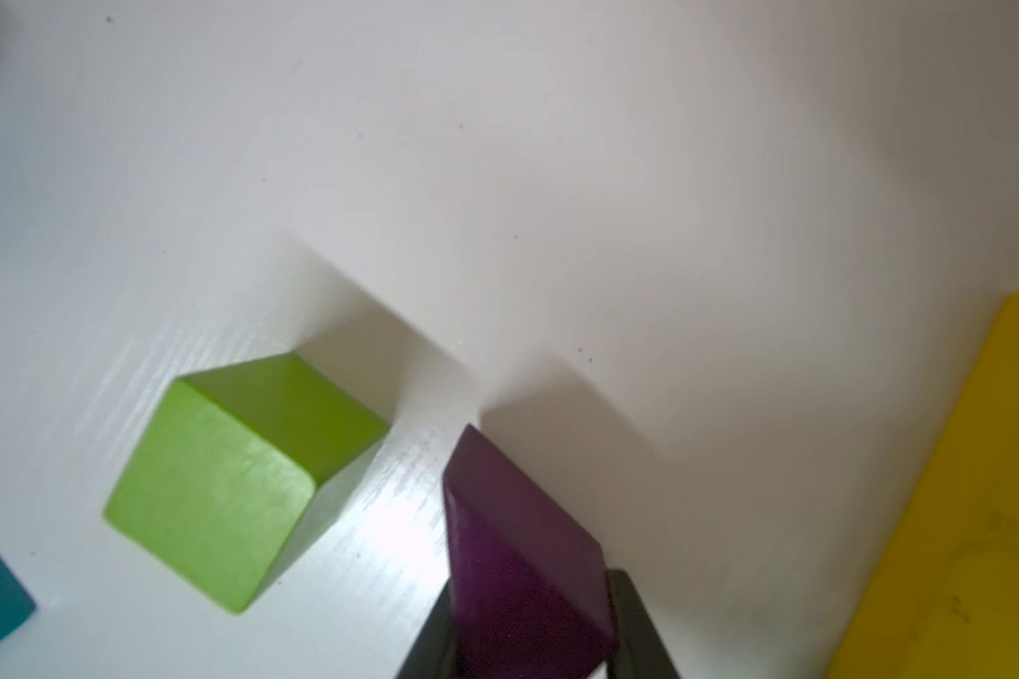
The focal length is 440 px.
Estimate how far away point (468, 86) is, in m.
0.091
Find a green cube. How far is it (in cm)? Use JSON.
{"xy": [234, 483], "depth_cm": 7.6}
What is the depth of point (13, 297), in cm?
10.1
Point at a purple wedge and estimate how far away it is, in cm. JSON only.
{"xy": [518, 577], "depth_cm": 7.4}
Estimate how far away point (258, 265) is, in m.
0.098
